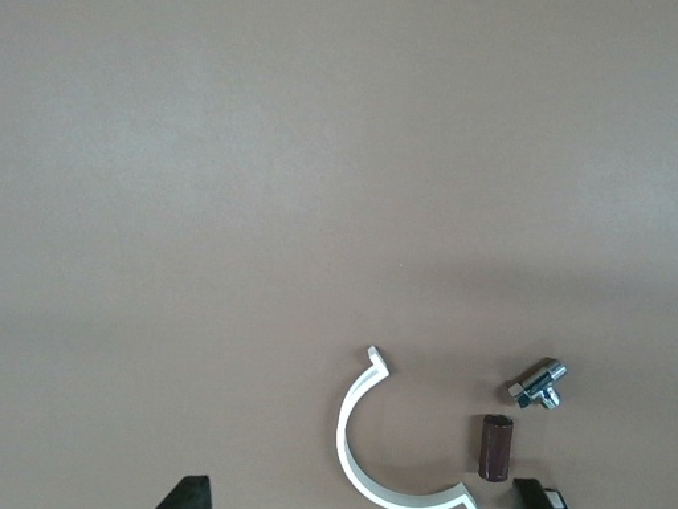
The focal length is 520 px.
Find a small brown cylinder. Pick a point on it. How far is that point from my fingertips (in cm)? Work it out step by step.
Where the fingertips would meet: pixel (361, 507), depth: about 16.4 cm
Small brown cylinder: pixel (493, 467), depth: about 50.7 cm
Ahead = object depth - fingertip depth = 50.7 - 16.4 = 34.3 cm
Right of the fingertips: about 10.9 cm
Down from the fingertips: about 9.0 cm
Total distance = sqrt(ahead^2 + right^2 + down^2) = sqrt(34.3^2 + 10.9^2 + 9.0^2) = 37.1 cm
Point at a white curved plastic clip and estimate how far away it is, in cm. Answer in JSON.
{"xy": [417, 505], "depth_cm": 51.8}
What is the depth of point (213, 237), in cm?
47.5
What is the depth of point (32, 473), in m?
0.513
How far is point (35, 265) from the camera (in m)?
0.472
